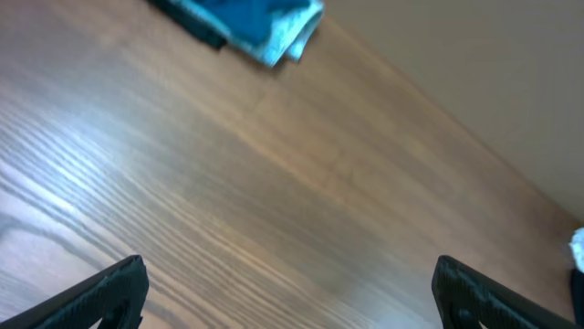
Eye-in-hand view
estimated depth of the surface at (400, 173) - 563 mm
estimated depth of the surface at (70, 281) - 302 mm
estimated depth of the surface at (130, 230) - 340 mm
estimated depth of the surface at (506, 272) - 596 mm
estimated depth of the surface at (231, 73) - 476 mm
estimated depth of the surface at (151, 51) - 430 mm
